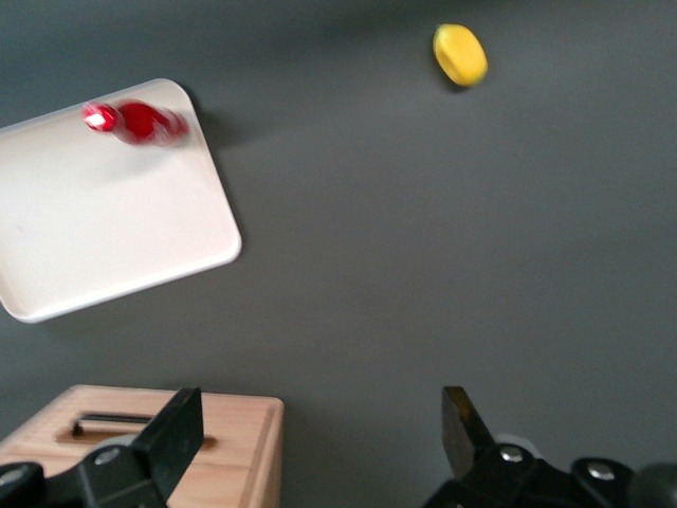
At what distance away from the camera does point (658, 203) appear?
610 mm

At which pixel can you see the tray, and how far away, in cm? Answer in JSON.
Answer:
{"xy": [96, 229], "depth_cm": 59.1}

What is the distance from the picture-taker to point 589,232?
24.52 inches

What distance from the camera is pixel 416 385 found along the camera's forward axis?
2.181ft

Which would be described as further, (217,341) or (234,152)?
(217,341)

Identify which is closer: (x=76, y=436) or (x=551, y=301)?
(x=76, y=436)

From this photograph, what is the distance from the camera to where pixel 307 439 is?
2.219ft

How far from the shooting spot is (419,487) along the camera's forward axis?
0.70m

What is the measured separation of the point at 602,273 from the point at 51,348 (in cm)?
87.0

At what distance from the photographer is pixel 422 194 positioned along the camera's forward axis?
603 millimetres

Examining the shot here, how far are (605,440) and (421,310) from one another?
40.7 cm

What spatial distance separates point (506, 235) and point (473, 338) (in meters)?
0.17

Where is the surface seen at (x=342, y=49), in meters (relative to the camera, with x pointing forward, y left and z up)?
(0.555, 0.001, 0.281)

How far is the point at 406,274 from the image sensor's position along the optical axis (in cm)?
62.8

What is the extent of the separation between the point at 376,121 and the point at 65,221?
0.47m

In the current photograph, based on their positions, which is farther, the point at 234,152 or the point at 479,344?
the point at 479,344

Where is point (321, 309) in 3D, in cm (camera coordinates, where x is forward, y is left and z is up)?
(63.3, 3.4, -8.5)

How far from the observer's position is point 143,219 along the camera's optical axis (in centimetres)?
59.2
